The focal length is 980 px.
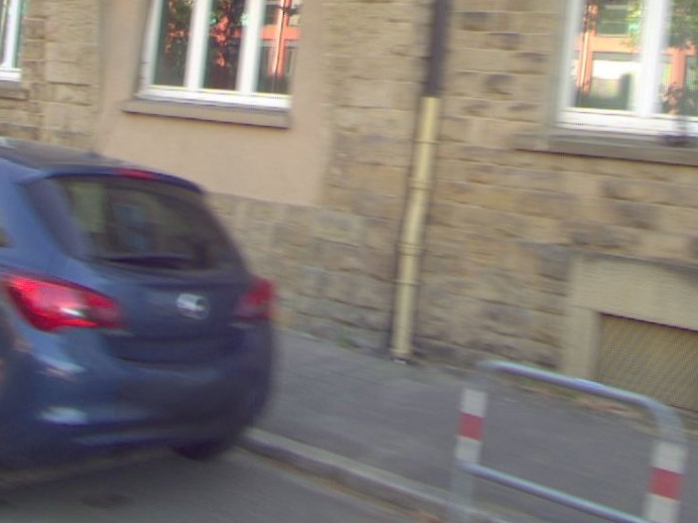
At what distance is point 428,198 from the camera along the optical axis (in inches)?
307

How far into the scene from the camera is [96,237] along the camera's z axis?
4077mm

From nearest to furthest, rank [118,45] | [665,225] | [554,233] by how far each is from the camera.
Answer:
[665,225] < [554,233] < [118,45]

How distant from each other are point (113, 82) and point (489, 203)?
14.0 ft

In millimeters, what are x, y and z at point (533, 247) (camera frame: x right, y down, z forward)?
(1368, -106, 7254)

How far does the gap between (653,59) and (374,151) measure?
2234 mm

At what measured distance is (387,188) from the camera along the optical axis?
25.6 feet

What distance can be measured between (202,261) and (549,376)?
352 cm

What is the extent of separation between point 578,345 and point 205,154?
3.83 m

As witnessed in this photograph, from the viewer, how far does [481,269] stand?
7528 millimetres

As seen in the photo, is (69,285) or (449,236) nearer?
(69,285)

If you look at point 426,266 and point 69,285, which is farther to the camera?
point 426,266

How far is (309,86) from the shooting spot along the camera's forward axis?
8.26 meters

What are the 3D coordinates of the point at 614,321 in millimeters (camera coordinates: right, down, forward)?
(1884, 401, 7006)

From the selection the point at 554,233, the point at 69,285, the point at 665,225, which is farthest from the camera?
the point at 554,233

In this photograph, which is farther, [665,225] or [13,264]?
[665,225]

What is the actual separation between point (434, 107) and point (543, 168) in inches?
39.7

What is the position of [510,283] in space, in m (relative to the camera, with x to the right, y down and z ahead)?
(1.21, 0.15, 7.36)

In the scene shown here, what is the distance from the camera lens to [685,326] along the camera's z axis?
6655 mm

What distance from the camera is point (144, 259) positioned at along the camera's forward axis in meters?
4.13

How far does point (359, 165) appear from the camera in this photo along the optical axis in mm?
7949

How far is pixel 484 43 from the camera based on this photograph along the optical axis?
7500mm

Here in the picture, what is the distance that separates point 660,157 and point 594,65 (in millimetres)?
1209
